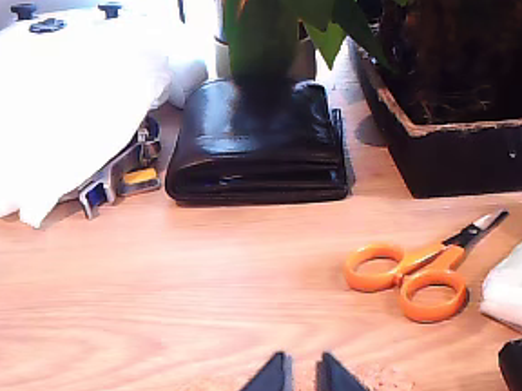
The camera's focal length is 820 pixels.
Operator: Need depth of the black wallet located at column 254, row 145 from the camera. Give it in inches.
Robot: 16.9in
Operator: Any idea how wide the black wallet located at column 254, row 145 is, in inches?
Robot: 3.5in
